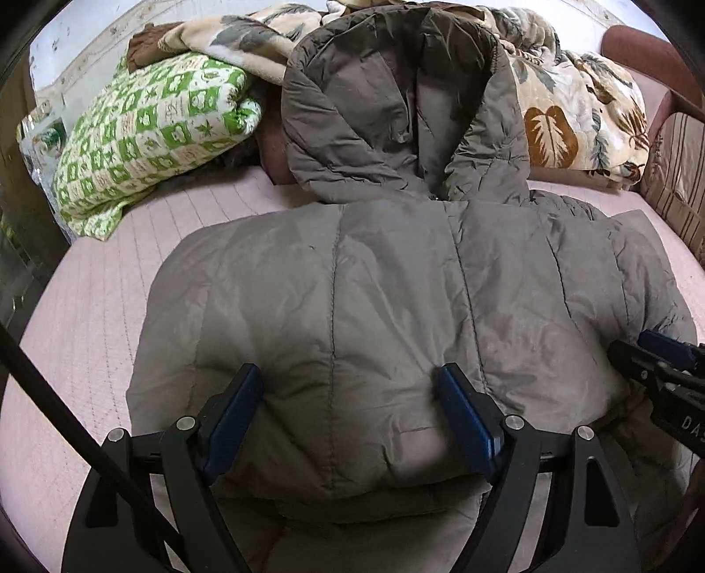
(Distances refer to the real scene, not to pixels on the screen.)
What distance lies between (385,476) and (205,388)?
0.09 m

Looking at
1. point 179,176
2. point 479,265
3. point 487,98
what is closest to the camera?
point 479,265

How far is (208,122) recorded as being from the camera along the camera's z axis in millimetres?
246

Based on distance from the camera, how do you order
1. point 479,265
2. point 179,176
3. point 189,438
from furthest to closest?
point 179,176
point 479,265
point 189,438

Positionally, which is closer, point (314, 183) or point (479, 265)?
point (479, 265)

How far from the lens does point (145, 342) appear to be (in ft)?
0.42

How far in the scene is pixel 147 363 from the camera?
118 millimetres

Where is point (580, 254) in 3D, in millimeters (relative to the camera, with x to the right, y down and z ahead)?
(151, -26, 130)

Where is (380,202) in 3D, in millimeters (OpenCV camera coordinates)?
(20, -62, 177)

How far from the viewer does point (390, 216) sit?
0.16 metres

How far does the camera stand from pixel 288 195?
352 millimetres

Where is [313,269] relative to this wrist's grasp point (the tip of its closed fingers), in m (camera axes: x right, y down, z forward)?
(-0.019, -0.048, 0.008)

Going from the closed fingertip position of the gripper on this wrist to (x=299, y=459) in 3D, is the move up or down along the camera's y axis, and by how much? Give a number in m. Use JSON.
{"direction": "down", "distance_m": 0.028}

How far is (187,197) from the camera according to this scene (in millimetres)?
353

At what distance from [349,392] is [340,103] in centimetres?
28.3

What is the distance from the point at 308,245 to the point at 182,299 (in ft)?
0.27

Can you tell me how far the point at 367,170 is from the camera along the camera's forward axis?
0.25m

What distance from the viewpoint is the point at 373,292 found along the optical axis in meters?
0.13

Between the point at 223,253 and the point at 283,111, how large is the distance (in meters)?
0.17

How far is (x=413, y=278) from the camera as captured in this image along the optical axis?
13.1 cm

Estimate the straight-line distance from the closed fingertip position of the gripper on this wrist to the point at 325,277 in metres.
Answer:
0.04

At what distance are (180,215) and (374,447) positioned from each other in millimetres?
390

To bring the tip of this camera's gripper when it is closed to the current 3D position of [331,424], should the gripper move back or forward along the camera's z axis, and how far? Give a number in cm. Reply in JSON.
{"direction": "back", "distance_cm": 3.6}

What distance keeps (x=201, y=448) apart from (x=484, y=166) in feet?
1.05

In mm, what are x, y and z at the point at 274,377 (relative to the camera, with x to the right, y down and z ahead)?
(-33, 36, 110)

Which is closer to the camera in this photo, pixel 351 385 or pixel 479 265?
pixel 351 385

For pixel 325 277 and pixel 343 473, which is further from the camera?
pixel 325 277
